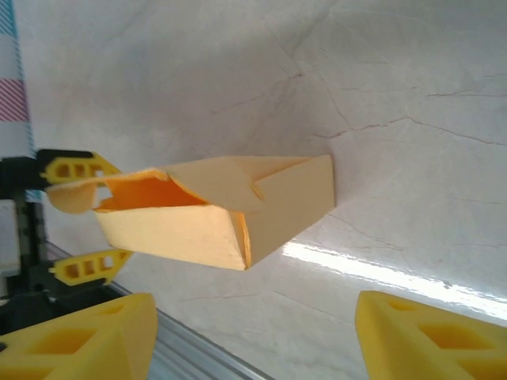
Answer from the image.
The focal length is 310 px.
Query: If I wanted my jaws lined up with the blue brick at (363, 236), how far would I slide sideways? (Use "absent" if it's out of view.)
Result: absent
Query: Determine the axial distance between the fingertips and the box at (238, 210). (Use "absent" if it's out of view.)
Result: about 5.2 cm
